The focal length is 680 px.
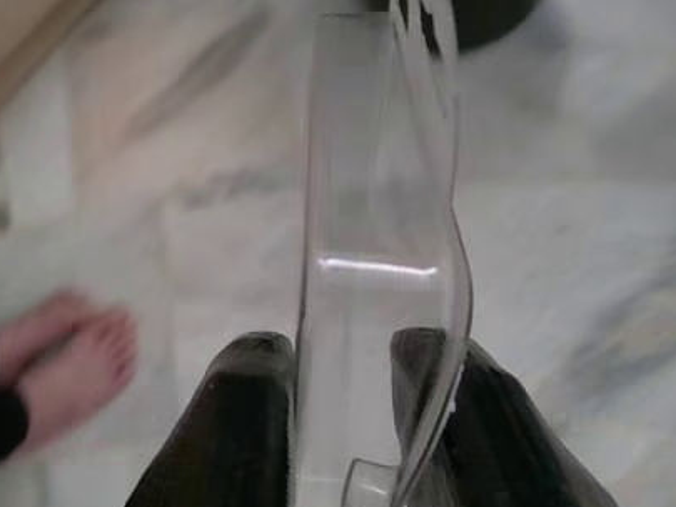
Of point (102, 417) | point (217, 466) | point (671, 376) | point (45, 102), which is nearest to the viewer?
point (217, 466)

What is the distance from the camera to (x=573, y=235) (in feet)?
2.440

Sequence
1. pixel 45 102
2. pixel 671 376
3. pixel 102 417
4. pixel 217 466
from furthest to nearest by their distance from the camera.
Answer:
pixel 45 102 → pixel 102 417 → pixel 671 376 → pixel 217 466

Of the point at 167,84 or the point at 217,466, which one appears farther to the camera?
the point at 167,84

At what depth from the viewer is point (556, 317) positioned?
70.1 cm

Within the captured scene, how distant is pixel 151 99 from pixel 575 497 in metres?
0.911

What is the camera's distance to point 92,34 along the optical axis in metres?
0.962

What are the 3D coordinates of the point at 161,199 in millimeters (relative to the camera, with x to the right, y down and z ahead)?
(-226, -68, 854)

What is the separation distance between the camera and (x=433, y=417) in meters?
0.073

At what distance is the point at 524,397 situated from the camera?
0.246ft

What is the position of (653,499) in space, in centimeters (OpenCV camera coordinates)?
(28.8, 22.6, 62.3)

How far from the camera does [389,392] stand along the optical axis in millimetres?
84

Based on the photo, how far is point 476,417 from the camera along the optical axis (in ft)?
0.232

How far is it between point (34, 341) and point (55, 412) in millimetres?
91

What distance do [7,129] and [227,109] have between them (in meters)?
0.342

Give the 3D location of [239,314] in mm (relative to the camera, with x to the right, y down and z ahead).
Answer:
(-117, 72, 789)

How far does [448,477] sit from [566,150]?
0.793 metres

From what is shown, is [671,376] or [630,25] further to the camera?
[630,25]

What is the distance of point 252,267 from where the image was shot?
801 mm

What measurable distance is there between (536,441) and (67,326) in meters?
0.814

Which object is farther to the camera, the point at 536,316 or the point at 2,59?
the point at 2,59

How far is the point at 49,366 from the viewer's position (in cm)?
77.7

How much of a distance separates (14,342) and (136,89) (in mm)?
372
